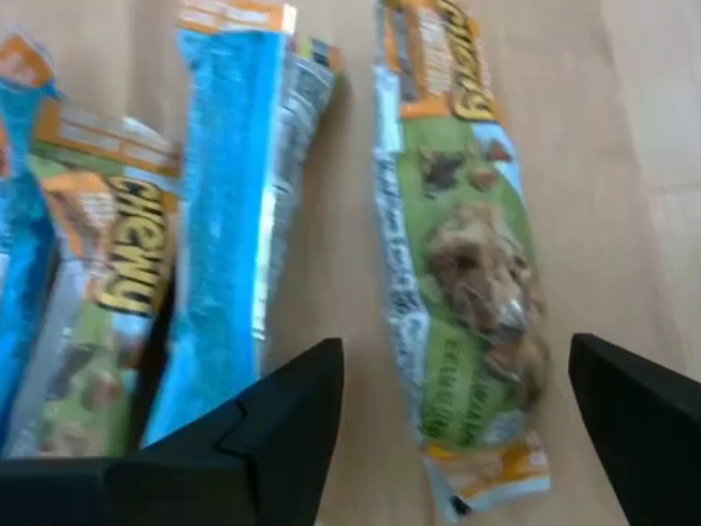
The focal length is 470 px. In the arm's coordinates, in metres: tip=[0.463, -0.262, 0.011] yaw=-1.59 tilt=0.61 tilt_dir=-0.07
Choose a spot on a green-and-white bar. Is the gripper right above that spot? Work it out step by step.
Green-and-white bar: at (468, 263)
Where the gripper would land: (453, 350)
Gap right in the image ≈ 0.001 m
Gap up in the image ≈ 0.014 m
Image right, in the arm's axes = (cos(yaw), sin(yaw)) = (cos(-1.59), sin(-1.59)) = (-0.019, -1.000)
Image up, in the arm's axes = (-sin(yaw), cos(yaw)) = (1.000, -0.019)
Move = gap right × image right + gap up × image up = 0.001 × (-0.019, -1.000) + 0.014 × (1.000, -0.019) = (0.014, -0.001) m
New position = tip + move = (0.463, -0.262) + (0.014, -0.001) = (0.477, -0.263) m
Distance to move = √(0.014² + (-0.001)²) = 0.014 m
Lined up (within 0.02 m)? 0.014 < 0.02, so yes
